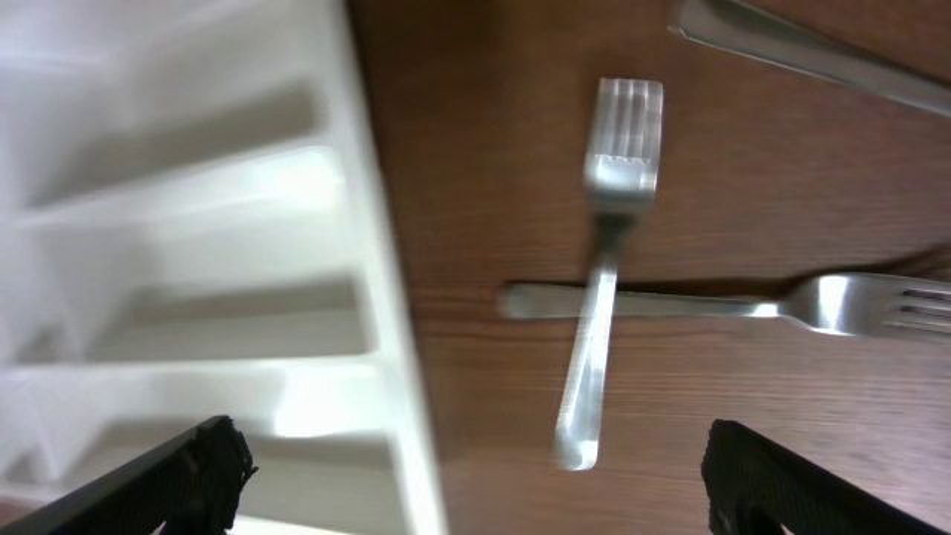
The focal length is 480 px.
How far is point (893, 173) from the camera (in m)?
0.183
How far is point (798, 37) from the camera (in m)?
0.186
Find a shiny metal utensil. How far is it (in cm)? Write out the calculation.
Location: (621, 156)
Edges: (587, 468), (630, 81)
Size in pixels = √((630 - 587)² + (468 - 81)²) = 389 px
Physical size ≈ 19.4 cm
Depth = focal length × physical size / size in pixels = 480 × 19.4 / 389 = 23.9 cm
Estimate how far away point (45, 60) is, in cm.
29.9
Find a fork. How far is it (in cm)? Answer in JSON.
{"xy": [843, 303], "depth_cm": 19.5}
